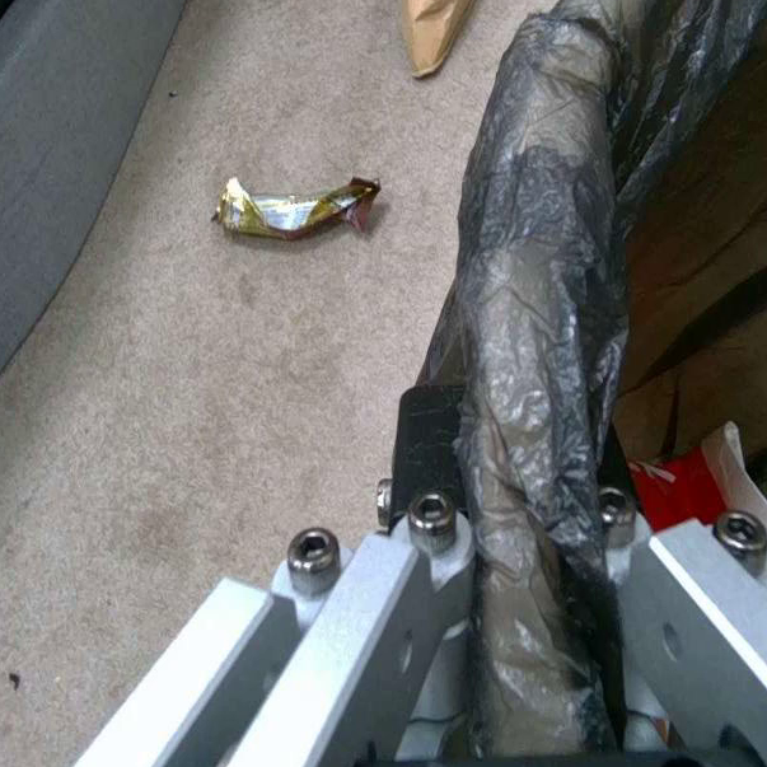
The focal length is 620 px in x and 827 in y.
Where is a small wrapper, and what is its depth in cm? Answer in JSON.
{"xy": [288, 216], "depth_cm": 66.6}
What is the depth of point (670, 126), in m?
0.168
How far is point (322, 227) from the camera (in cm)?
68.3
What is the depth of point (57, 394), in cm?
62.7
